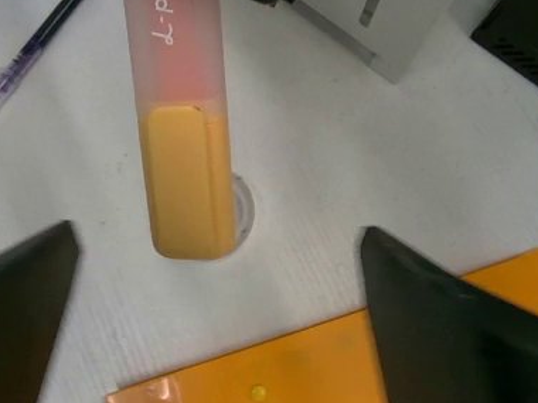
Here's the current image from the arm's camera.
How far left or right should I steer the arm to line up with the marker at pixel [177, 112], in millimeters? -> left by 9 mm
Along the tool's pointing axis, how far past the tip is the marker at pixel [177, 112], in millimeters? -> 16 mm
